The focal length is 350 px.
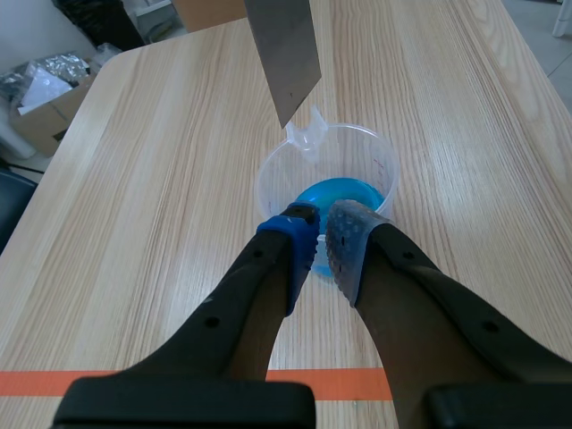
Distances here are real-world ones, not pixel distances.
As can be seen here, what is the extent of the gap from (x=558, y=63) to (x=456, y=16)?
1.096 m

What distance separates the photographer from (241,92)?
45.2cm

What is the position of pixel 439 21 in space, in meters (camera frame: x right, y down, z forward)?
(0.183, -0.243, 0.424)

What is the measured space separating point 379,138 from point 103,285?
0.942ft

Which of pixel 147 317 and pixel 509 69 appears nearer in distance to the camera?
pixel 147 317

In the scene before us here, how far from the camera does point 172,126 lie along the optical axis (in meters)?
0.451

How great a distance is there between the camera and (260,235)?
0.101 meters

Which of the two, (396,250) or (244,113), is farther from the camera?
(244,113)

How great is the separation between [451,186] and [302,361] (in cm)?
18.8

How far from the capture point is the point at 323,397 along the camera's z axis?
9.22 inches

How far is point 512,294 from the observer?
23.8cm

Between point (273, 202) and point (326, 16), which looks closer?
point (273, 202)

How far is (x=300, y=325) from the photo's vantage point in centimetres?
26.5

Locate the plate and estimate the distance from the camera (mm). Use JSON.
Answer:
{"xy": [284, 54], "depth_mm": 164}

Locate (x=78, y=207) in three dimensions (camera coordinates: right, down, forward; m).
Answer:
(-0.249, -0.015, 0.413)

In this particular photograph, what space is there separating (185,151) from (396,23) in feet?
1.024

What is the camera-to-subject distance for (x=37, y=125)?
1811 mm

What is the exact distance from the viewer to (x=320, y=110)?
39.3 centimetres
